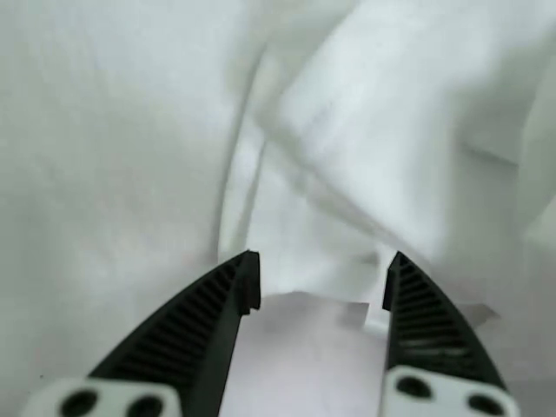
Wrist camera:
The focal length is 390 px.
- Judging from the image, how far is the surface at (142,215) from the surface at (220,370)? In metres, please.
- Roughly 0.069 m
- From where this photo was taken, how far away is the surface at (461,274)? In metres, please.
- Roughly 0.133 m
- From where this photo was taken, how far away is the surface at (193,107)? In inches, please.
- Roughly 5.2 in
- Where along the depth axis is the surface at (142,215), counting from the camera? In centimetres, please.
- Roughly 14.4 cm
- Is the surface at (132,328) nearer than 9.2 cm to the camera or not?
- No
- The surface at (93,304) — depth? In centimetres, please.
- Roughly 15.7 cm
